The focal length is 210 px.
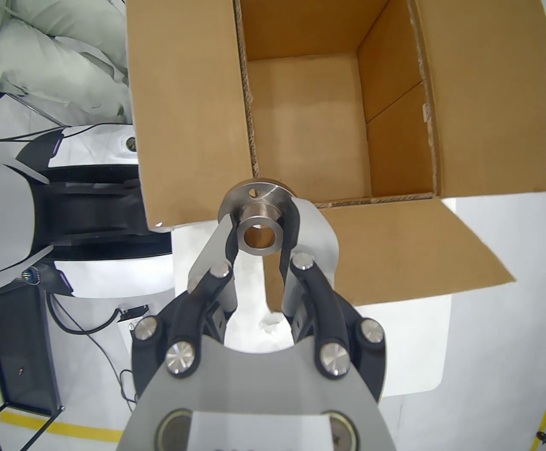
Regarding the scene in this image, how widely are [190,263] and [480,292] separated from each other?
1604 millimetres

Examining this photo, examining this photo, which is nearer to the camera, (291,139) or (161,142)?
(161,142)

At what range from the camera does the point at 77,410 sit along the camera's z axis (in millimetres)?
998

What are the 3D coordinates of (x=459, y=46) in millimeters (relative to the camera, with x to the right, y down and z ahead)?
(216, -188, 195)

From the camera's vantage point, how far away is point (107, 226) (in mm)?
680

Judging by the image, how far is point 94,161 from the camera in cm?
61.9

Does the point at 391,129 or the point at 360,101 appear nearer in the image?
the point at 391,129

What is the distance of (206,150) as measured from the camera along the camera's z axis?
0.703 feet

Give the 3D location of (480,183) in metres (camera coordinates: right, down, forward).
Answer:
(0.242, -0.038, 0.207)

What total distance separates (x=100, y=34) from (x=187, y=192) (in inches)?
27.74

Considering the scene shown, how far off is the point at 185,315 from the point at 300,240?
0.187 ft

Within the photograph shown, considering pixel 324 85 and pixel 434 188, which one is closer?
pixel 434 188

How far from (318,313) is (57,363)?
1.652 metres

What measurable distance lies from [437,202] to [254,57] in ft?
1.266

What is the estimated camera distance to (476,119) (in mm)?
200

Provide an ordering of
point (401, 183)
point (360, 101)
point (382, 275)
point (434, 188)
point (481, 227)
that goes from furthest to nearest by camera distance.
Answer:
1. point (481, 227)
2. point (360, 101)
3. point (401, 183)
4. point (434, 188)
5. point (382, 275)

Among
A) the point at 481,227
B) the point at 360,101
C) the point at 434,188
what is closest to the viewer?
the point at 434,188

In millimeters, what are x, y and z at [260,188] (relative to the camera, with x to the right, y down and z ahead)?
(-3, -17, 129)

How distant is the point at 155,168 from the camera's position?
18.9 cm

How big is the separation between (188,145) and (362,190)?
1.082 ft

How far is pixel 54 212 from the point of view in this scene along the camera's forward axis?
562 millimetres

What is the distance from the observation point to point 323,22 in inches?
11.88

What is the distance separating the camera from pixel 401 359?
1.377 ft
